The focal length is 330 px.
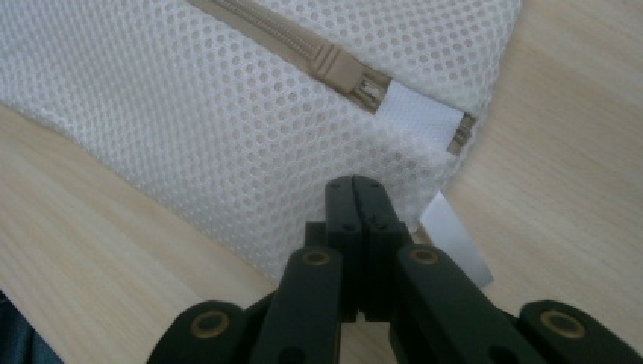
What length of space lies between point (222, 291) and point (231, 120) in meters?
0.06

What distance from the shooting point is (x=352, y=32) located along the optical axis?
0.410ft

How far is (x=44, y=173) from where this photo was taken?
137 millimetres

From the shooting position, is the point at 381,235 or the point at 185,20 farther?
the point at 185,20

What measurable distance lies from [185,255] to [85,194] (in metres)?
0.05

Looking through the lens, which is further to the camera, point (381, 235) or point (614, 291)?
point (614, 291)

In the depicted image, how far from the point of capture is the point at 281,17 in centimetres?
12.9

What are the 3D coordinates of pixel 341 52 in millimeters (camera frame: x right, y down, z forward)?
(8, -48, 123)

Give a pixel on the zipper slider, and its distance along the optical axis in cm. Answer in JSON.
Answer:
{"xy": [345, 70], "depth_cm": 11.1}

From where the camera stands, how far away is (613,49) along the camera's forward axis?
11.2 centimetres

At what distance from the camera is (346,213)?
0.08 m

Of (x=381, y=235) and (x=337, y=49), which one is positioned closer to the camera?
(x=381, y=235)

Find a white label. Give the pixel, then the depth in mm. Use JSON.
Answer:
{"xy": [455, 234], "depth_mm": 99}

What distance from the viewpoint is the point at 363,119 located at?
101mm

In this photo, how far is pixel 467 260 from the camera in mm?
99

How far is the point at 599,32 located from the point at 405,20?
0.07 metres

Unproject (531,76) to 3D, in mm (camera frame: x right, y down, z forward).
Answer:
(74, -37, 114)

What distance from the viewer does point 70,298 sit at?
12.7 cm

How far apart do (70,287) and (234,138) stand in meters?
0.09
